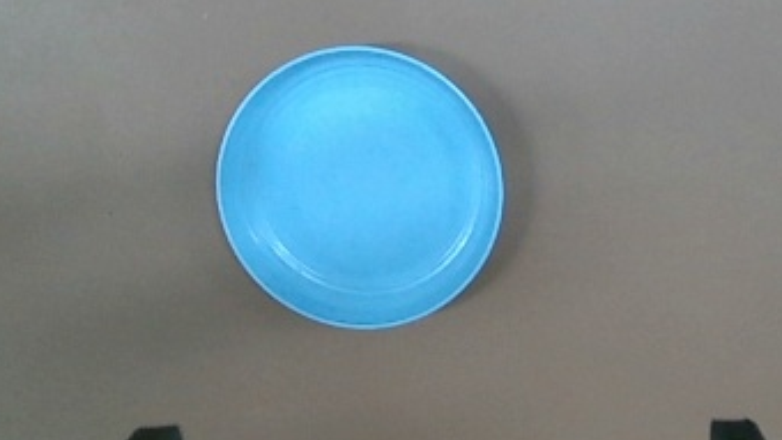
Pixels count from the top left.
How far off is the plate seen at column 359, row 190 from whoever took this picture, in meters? 0.623 m.
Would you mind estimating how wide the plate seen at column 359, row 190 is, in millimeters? 196 mm wide.
